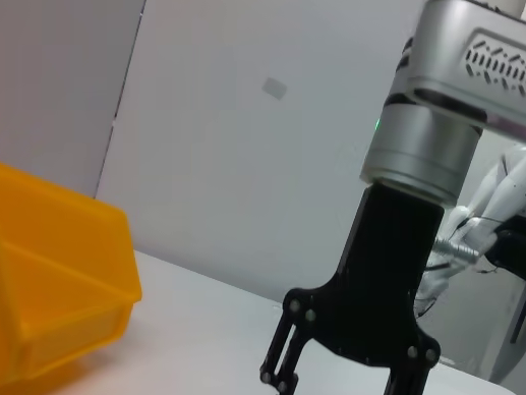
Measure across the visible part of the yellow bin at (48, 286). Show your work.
Physical span ≈ 16.0 cm
Edge pixels: (59, 186), (59, 387)
Apparent span = 387 - 186 = 201 px
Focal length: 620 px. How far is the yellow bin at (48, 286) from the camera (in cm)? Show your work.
Distance = focal length · physical span / apparent span = 620 · 16.0 / 201 = 49.4 cm
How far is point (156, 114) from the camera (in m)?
0.83
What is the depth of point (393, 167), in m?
0.34
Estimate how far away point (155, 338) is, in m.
0.58
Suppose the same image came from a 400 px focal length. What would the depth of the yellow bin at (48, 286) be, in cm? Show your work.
Distance = focal length · physical span / apparent span = 400 · 16.0 / 201 = 31.8 cm
